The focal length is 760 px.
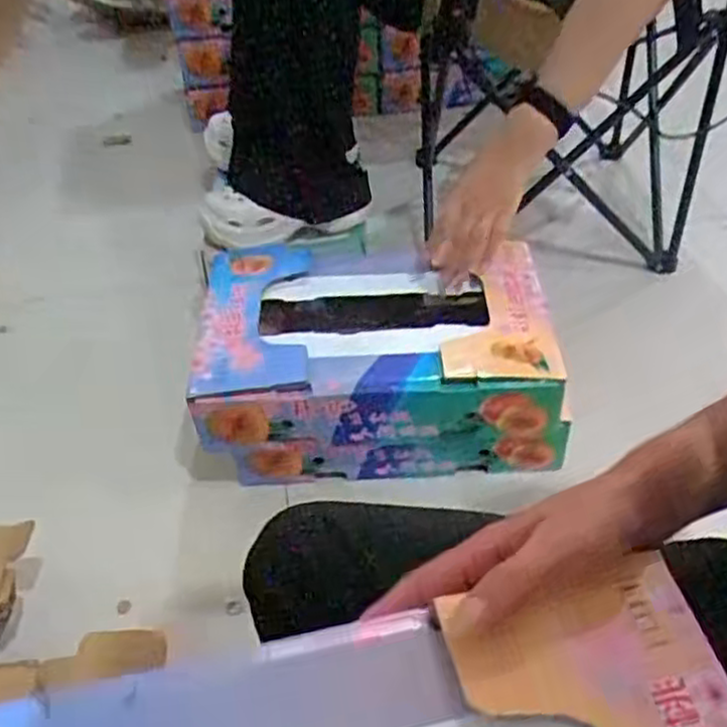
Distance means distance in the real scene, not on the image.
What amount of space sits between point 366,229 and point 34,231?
0.535 metres

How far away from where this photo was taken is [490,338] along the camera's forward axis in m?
0.825

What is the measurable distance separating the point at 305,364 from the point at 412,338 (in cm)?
12.2

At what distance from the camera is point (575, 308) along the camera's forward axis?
1204 millimetres

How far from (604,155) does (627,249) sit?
0.692 ft

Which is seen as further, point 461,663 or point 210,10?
point 210,10

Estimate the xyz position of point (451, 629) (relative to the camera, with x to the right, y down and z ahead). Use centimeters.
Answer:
(4.0, 12.2, 34.8)

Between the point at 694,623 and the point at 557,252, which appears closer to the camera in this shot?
the point at 694,623

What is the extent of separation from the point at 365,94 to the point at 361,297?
63.6 centimetres

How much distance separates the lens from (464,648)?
344 millimetres

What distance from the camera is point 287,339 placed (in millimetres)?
851

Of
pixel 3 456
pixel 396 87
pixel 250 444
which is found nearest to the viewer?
pixel 250 444

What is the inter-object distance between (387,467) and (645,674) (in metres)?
0.590

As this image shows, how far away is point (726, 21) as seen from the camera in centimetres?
92.3

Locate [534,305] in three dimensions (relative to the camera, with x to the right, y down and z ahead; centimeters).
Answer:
(19.5, -6.6, 86.5)

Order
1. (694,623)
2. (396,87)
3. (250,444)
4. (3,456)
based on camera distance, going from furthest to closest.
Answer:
(396,87) > (3,456) > (250,444) > (694,623)

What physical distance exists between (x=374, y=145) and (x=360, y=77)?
0.408 ft

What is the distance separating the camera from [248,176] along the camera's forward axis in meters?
1.542

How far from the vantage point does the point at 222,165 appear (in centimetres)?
142.5

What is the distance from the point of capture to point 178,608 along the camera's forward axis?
0.829 meters

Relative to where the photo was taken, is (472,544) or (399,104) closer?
(472,544)

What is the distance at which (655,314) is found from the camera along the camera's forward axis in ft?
4.490

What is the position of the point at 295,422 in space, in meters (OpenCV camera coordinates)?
(-0.073, 0.064, 0.825)
